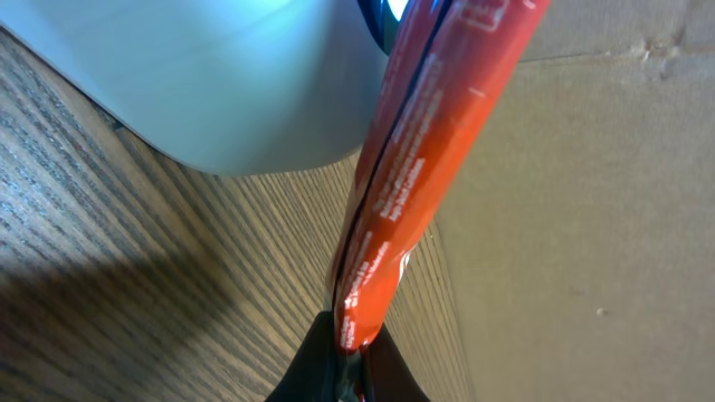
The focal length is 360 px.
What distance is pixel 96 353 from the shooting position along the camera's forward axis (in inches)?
3.45

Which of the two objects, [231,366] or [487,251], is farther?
[487,251]

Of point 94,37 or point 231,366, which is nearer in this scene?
point 94,37

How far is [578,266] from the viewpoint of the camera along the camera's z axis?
24.5 cm

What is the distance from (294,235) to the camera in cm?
14.2

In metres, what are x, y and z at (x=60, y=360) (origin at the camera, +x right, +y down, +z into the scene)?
(-0.067, 0.037, 0.082)

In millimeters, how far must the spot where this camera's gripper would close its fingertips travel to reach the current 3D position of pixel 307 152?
49

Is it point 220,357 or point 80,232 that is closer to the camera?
point 80,232

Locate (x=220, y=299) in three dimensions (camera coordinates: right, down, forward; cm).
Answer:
(-4.3, 3.2, 11.6)

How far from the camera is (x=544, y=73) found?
0.18 meters

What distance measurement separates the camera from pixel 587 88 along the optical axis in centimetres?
17.6

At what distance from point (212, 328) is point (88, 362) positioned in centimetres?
3.4

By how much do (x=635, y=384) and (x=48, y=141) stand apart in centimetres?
39.2

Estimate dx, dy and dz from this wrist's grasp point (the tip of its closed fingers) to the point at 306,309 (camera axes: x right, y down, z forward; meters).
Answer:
(-0.020, 0.012, 0.058)

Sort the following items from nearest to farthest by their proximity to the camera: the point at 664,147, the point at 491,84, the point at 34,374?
the point at 491,84
the point at 34,374
the point at 664,147

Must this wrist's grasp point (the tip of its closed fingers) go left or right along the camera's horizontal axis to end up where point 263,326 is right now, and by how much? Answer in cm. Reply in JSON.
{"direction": "left", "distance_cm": 3.3}

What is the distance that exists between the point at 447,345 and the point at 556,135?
0.21 meters

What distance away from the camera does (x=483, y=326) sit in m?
0.34

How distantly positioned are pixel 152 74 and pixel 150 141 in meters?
0.03

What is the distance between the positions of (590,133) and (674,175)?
45 millimetres

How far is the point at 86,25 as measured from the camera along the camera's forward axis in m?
0.06

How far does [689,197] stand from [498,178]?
0.09m

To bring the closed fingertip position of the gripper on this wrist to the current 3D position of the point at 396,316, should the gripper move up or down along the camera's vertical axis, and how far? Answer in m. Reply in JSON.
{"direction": "down", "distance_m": 0.038}

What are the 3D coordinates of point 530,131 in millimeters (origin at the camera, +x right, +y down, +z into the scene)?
(99, -38, 203)

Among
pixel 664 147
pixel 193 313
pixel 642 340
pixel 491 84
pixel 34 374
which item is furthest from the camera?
pixel 642 340

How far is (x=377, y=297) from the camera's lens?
72 millimetres

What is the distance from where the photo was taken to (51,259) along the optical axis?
0.08 metres
